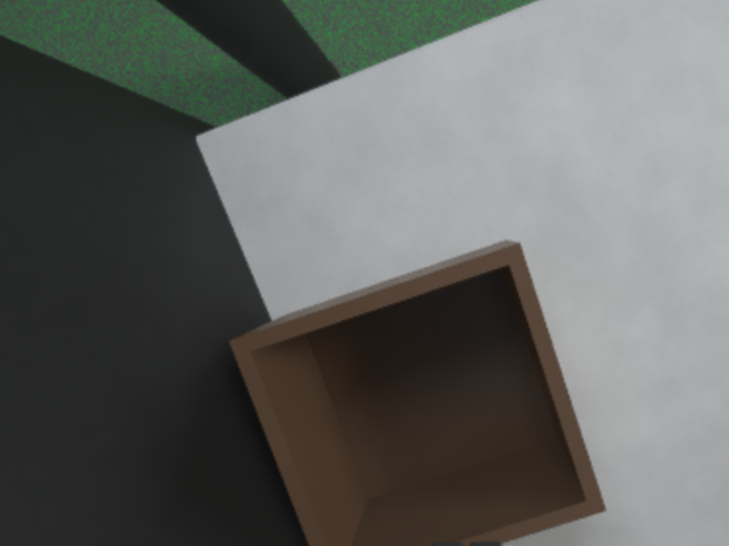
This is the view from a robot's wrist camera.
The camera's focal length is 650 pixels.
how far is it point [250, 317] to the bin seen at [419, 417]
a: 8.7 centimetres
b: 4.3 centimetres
a: 8.7 centimetres
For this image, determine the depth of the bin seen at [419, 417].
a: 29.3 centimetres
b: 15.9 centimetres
a: 29.3 centimetres
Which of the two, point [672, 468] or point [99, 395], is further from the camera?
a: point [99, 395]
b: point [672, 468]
b: point [672, 468]
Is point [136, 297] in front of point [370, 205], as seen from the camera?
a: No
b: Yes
b: Yes
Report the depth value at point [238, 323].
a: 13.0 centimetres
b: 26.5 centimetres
b: 26.5 centimetres
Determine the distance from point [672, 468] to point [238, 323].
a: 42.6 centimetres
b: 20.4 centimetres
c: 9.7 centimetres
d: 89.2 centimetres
b: 20.4 centimetres
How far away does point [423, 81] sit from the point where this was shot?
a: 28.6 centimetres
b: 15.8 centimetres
a: 28.6 centimetres
